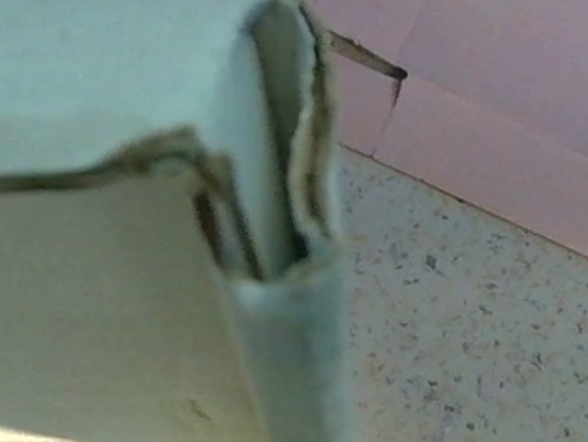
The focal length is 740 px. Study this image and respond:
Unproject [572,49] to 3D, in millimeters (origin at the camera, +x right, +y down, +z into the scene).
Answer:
(87, -54, 225)

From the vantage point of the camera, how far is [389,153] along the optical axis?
218mm

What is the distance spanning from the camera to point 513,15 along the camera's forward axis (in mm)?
225

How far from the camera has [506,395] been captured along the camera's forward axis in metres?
0.205

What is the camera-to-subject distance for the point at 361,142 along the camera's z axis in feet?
0.715

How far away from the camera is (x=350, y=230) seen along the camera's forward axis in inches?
8.30

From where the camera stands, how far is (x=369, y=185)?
0.216m

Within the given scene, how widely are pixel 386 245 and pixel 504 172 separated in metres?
0.044

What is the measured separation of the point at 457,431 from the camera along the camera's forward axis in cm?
20.0

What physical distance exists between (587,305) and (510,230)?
1.28 inches

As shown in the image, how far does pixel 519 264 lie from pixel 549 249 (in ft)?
0.038

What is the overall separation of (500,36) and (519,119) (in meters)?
0.026

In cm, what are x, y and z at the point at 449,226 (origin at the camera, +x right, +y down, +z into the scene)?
(4.6, 0.2, 21.7)

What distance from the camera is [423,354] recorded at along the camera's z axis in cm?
20.5

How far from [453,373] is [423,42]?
0.098m

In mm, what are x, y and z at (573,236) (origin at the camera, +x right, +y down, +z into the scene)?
(86, 5, 220)

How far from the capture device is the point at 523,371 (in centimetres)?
20.8
